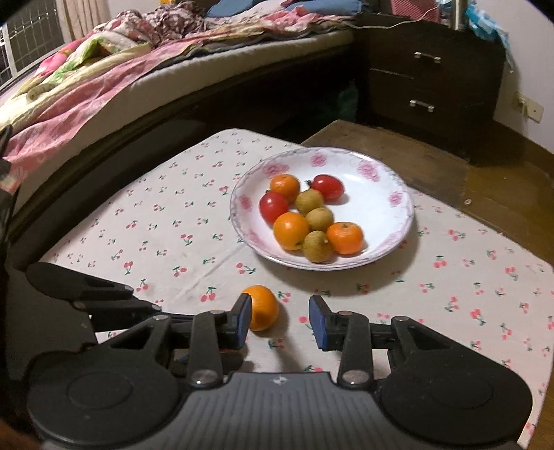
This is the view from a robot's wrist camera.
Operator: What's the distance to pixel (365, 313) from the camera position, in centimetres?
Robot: 20.0 centimetres
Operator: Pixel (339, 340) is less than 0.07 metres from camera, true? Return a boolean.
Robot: false
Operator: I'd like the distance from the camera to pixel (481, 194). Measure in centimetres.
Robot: 66.0 centimetres
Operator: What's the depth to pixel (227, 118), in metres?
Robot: 0.501 metres
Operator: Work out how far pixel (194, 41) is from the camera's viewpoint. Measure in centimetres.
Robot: 40.9 centimetres
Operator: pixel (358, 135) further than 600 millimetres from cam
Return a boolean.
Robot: false
